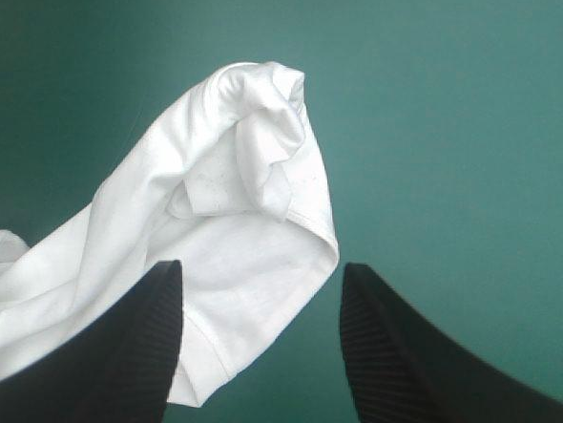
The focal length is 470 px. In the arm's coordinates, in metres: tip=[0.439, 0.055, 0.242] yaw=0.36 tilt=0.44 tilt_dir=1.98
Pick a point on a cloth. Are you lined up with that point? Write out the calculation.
Cloth: pixel (218, 191)
Where the gripper would land: (263, 247)
Offset right in the image ≈ -0.023 m
Offset up in the image ≈ 0.031 m
Image right, in the arm's axes = (cos(yaw), sin(yaw)) = (cos(0.36), sin(0.36)) = (0.936, 0.352)
Image up, in the arm's axes = (-sin(yaw), cos(yaw)) = (-0.352, 0.936)
Move = offset right × image right + offset up × image up = -0.023 × (0.936, 0.352) + 0.031 × (-0.352, 0.936) = (-0.032, 0.021) m
Goal = tip + move = (0.439, 0.055) + (-0.032, 0.021) = (0.407, 0.076) m
Distance to move = √((-0.032)² + 0.021²) = 0.038 m
Lined up (within 0.02 m)? 0.038 ≥ 0.02, so no
